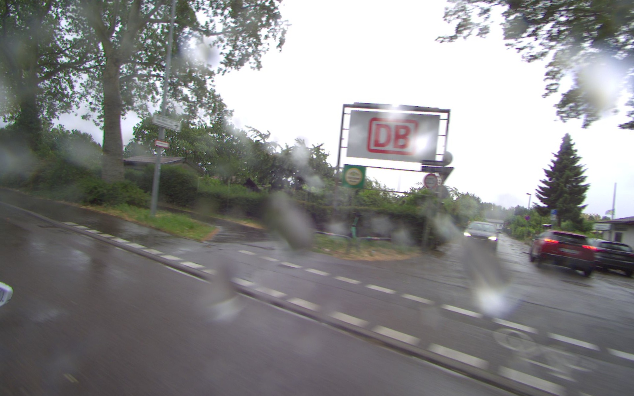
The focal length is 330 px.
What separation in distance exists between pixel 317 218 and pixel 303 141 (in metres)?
20.7

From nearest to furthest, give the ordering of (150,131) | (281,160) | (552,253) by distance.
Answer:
(552,253) → (150,131) → (281,160)

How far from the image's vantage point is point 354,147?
14439 mm

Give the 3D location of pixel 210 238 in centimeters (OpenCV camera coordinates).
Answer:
(-297, 84, 895)

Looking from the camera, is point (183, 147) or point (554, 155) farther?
point (183, 147)

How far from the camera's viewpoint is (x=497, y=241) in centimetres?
1782

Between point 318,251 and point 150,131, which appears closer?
point 318,251

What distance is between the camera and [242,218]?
1667 cm

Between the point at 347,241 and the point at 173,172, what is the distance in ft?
45.2

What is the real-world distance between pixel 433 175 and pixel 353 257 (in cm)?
576

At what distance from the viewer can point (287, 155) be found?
28.8 meters

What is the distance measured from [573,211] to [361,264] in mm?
31357

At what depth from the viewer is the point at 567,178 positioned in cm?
2999

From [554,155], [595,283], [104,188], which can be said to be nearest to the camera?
[595,283]

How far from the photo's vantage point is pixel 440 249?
13646mm

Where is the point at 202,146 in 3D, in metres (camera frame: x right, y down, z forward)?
(-22.68, -11.43, 63.87)

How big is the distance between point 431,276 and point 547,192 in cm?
3176

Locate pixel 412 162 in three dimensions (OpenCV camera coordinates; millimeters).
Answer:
(3605, -1629, 12450)

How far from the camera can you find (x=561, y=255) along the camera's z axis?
1210 cm

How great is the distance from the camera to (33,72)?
63.4 feet

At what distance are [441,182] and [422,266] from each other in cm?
635

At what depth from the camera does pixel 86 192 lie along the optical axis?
1378 centimetres

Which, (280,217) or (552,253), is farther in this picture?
(280,217)
